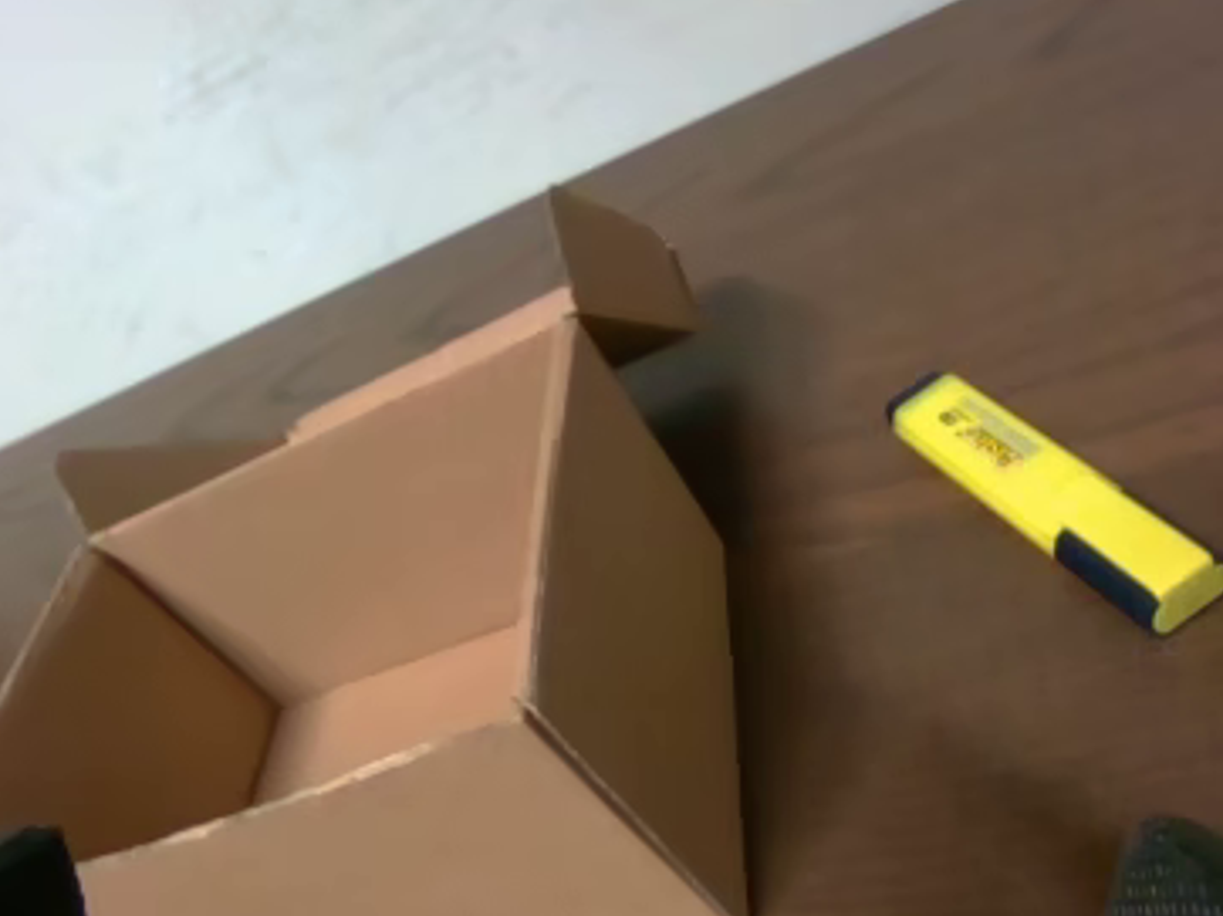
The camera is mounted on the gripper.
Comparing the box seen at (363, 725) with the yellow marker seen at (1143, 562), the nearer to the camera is the yellow marker.
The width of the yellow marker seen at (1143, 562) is 2.4 cm.
